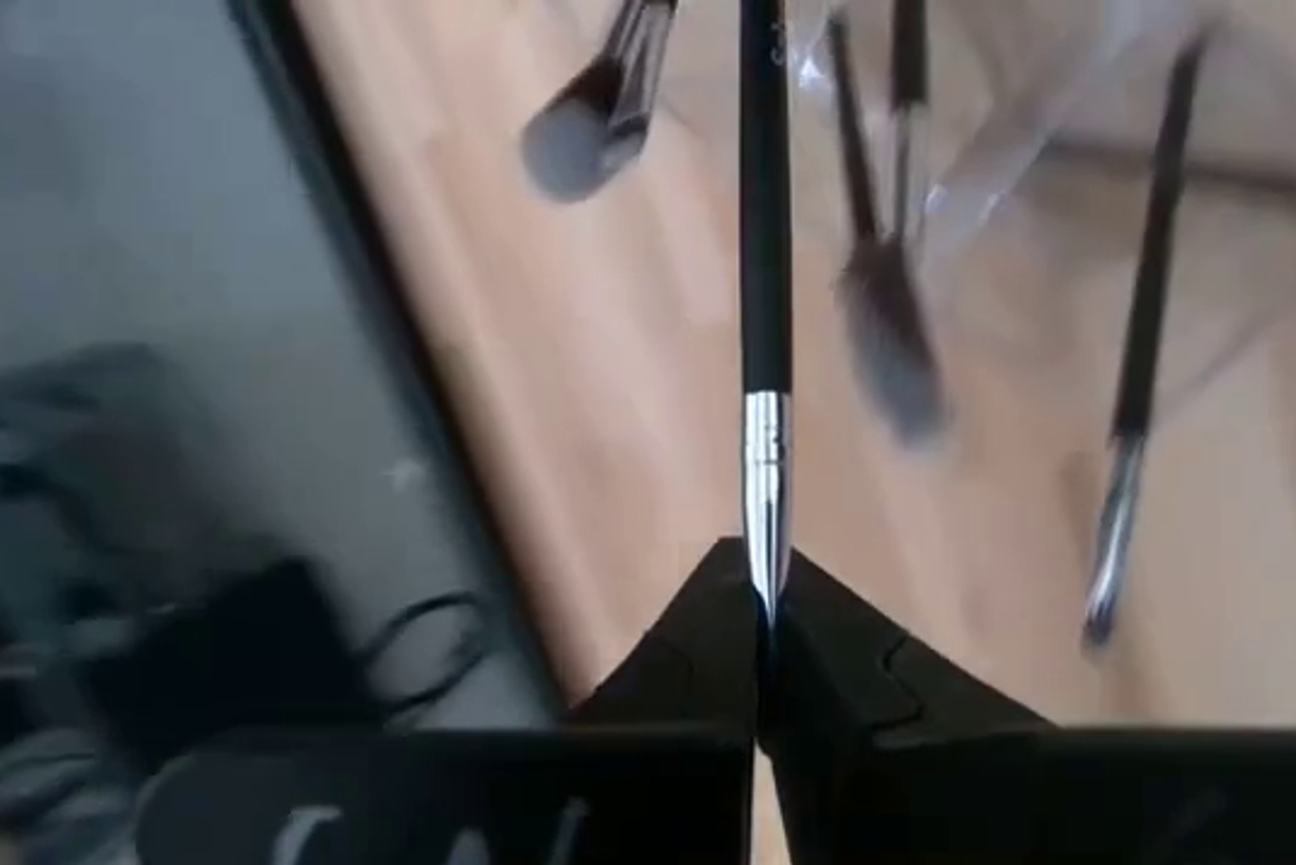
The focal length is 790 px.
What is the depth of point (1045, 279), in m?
0.215
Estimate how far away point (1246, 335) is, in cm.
19.5
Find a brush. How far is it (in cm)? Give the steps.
Pixel: (1144, 325)
Endpoints: (1099, 646), (1187, 47)
Size in the image = sqrt((1187 - 1099)^2 + (646 - 47)^2) = 605 px
Real size: about 16.6 cm
Depth = focal length * real size / size in the image = 790 * 16.6 / 605 = 21.7 cm
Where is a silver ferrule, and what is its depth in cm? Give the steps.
Pixel: (766, 408)
Endpoints: (765, 393), (769, 618)
Size in the image = sqrt((769 - 765)^2 + (618 - 393)^2) = 225 px
Real size: about 2.5 cm
Depth = focal length * real size / size in the image = 790 * 2.5 / 225 = 8.8 cm
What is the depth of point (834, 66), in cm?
22.5
